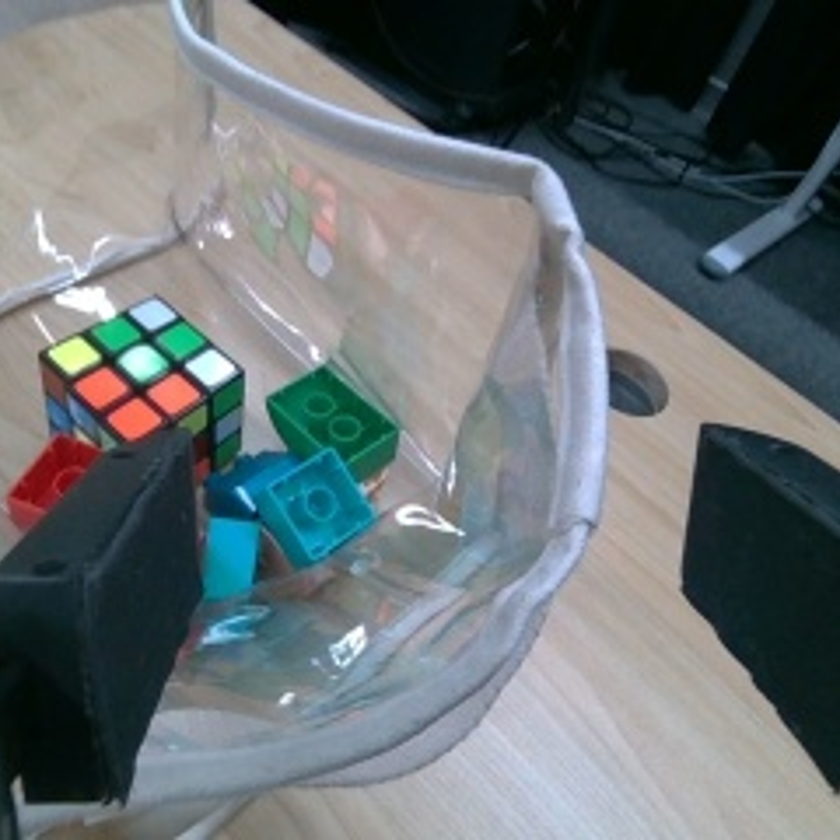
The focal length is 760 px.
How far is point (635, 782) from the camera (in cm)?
28.5
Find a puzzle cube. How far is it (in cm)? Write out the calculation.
Location: (138, 376)
Opposite edges: (45, 348), (244, 405)
Size in pixels = sqrt((244 - 45)^2 + (405 - 348)^2) = 207 px
Physical size ≈ 7.6 cm
Distance from the camera = focal length * physical size / size in pixels = 760 * 7.6 / 207 = 27.9 cm
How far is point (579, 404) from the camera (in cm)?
14.0
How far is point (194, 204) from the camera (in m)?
0.399
